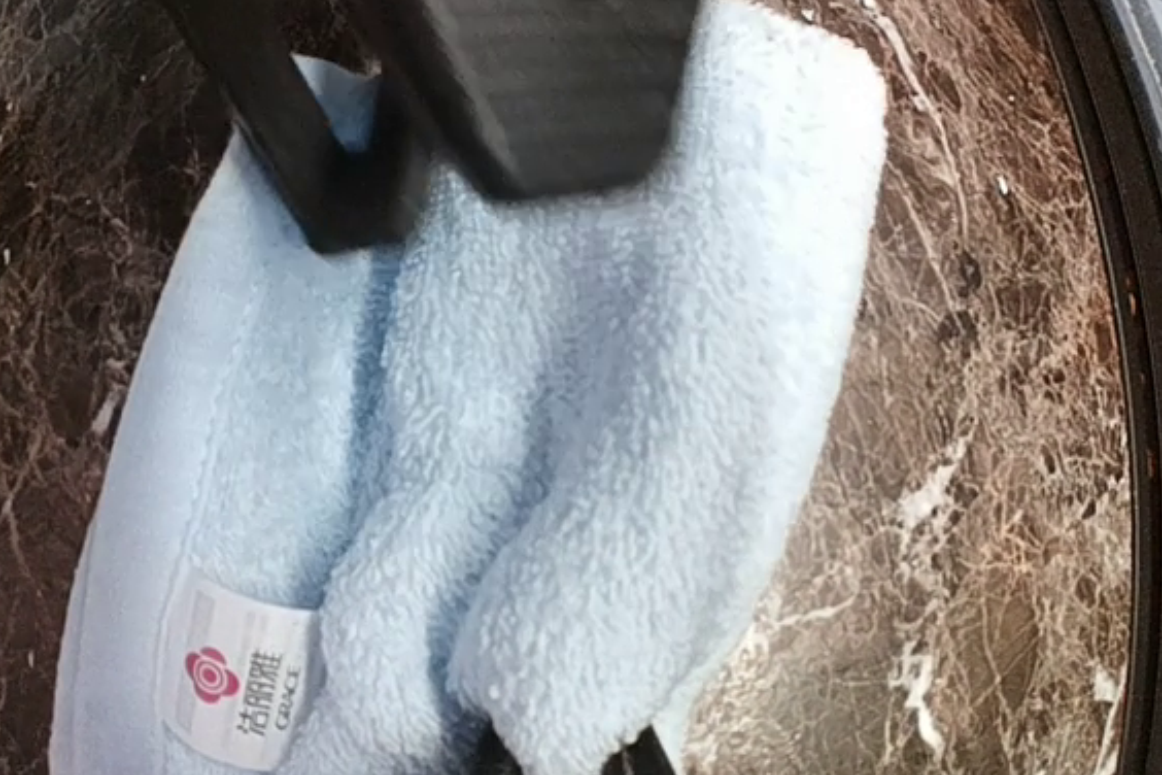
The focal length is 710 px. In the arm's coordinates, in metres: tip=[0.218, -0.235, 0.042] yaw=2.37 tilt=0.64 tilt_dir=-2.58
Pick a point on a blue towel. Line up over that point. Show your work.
Blue towel: pixel (509, 446)
Spot straight below the gripper: (570, 735)
Error right in the image ≈ -0.009 m
Error up in the image ≈ 0.043 m
Image right, in the arm's axes = (cos(yaw), sin(yaw)) = (cos(2.37), sin(2.37)) = (-0.717, 0.697)
Image up, in the arm's axes = (-sin(yaw), cos(yaw)) = (-0.697, -0.717)
Move = error right × image right + error up × image up = -0.009 × (-0.717, 0.697) + 0.043 × (-0.697, -0.717) = (-0.024, -0.037) m
Goal = tip + move = (0.218, -0.235) + (-0.024, -0.037) = (0.194, -0.272) m
Distance to move = √((-0.024)² + (-0.037)²) = 0.044 m
Lined up to begin with (within 0.02 m)? 0.044 ≥ 0.02, so no
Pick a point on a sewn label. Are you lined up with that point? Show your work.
Sewn label: pixel (237, 662)
Spot straight below the gripper: (570, 735)
Error right in the image ≈ -0.050 m
Error up in the image ≈ 0.010 m
Image right, in the arm's axes = (cos(yaw), sin(yaw)) = (cos(2.37), sin(2.37)) = (-0.717, 0.697)
Image up, in the arm's axes = (-sin(yaw), cos(yaw)) = (-0.697, -0.717)
Move = error right × image right + error up × image up = -0.050 × (-0.717, 0.697) + 0.010 × (-0.697, -0.717) = (0.029, -0.042) m
Goal = tip + move = (0.218, -0.235) + (0.029, -0.042) = (0.247, -0.277) m
Distance to move = √(0.029² + (-0.042)²) = 0.051 m
Lined up (within 0.02 m)? 0.051 ≥ 0.02, so no
